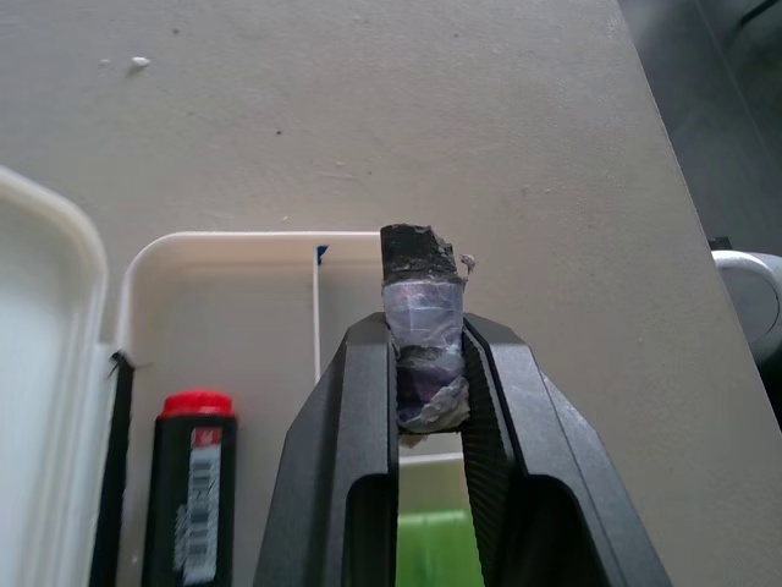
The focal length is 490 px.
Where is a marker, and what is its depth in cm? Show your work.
Pixel: (420, 335)
Edge pixels: (391, 334), (461, 332)
Size in the image = √((461 - 391)² + (334 - 332)²) = 70 px
Physical size ≈ 1.3 cm
Depth = focal length · physical size / size in the image = 490 · 1.3 / 70 = 9.1 cm
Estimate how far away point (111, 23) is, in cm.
20.3
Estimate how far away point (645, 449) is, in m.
0.156
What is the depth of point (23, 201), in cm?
14.6
